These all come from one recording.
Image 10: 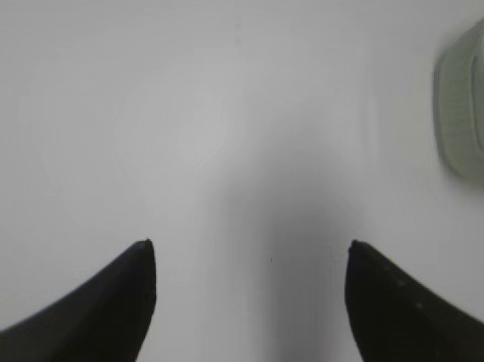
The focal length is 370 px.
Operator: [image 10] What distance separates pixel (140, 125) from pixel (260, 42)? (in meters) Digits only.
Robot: 0.138
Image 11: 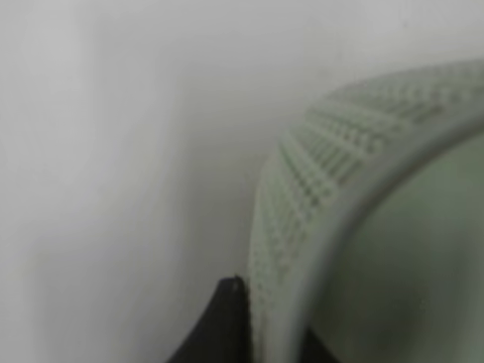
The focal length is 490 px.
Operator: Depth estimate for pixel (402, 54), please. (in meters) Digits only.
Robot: 0.162
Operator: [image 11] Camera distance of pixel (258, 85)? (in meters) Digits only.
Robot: 0.157
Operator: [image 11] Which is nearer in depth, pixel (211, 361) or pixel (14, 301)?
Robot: pixel (211, 361)
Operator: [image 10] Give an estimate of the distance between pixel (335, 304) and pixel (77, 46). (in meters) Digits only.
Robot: 0.342
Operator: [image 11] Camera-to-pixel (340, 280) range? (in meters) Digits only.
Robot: 0.159
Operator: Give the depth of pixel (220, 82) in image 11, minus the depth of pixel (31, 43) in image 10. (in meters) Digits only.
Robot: -0.195
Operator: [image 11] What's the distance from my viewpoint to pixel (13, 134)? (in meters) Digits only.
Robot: 0.151
